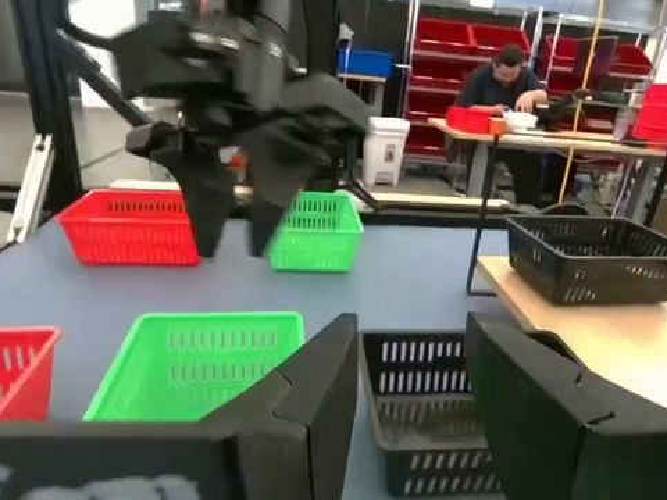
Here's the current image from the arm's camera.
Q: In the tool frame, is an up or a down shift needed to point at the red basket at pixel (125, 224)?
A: down
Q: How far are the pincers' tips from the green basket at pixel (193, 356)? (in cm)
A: 24.9
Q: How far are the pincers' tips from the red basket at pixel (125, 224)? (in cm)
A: 43.2
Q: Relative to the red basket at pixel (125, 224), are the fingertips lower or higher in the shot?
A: lower
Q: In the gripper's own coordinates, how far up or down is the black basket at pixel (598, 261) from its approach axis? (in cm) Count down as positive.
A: 8.3
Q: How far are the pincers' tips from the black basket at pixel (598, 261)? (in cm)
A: 32.4
